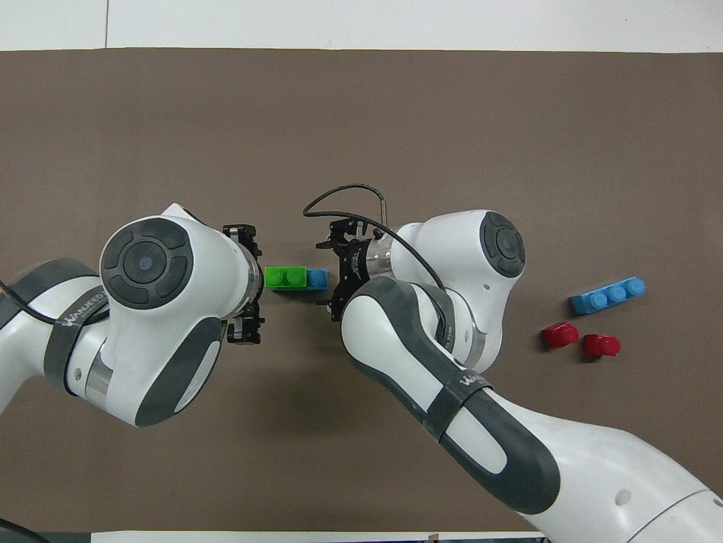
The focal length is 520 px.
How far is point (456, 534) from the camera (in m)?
0.809
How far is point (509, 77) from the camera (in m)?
0.891
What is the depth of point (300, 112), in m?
0.888
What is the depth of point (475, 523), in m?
0.812
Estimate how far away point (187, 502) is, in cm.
81.4
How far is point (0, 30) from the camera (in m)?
0.914
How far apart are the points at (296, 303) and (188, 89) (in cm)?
41.2
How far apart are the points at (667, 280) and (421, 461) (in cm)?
49.9
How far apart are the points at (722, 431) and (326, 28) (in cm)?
92.7
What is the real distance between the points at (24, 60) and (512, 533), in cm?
112.5
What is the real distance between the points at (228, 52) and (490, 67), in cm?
45.2
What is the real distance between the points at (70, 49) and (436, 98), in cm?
63.9
